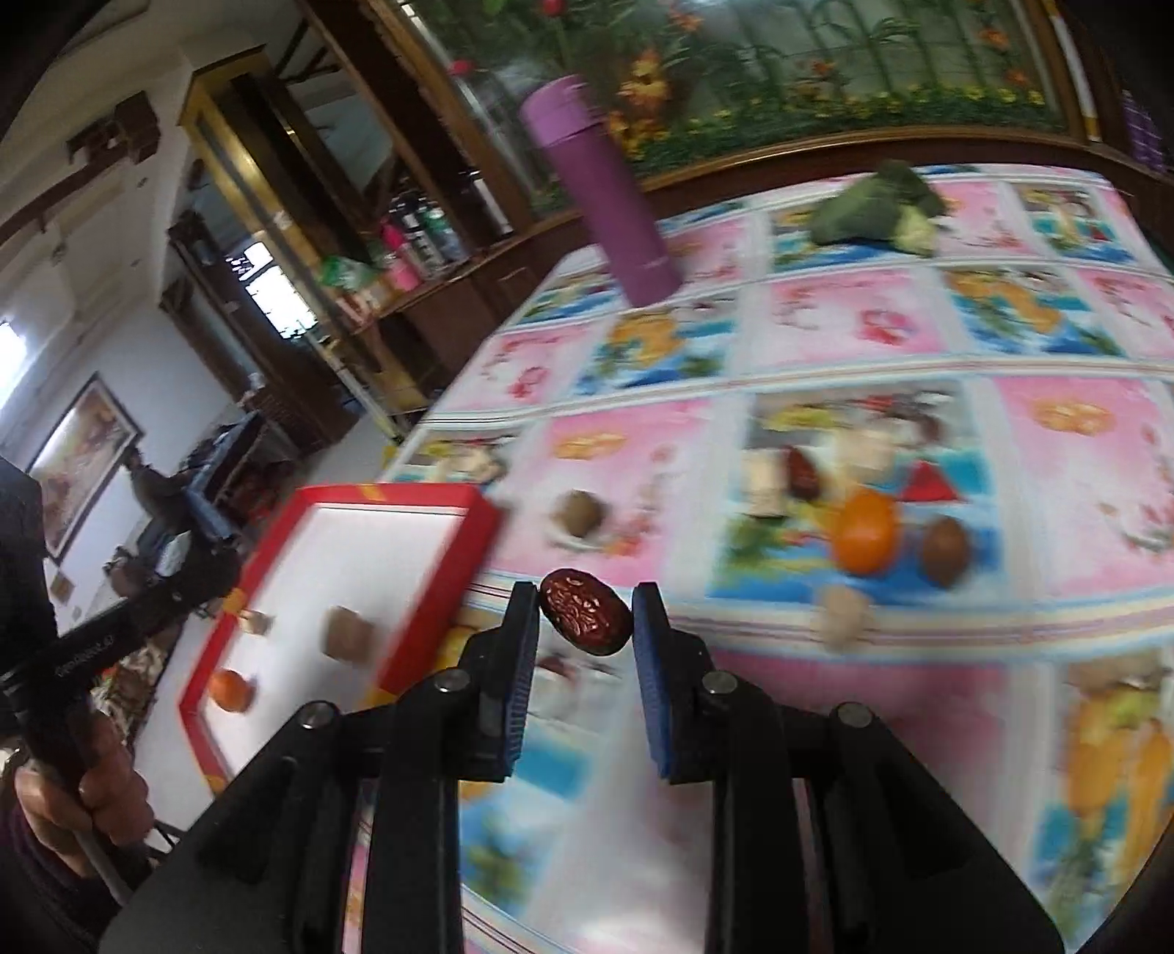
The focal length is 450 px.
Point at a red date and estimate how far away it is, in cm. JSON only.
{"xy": [585, 611], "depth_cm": 11.9}
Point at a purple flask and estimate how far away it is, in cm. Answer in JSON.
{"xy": [613, 191], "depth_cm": 32.3}
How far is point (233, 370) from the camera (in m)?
3.527
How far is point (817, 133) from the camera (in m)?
0.774
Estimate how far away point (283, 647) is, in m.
0.273
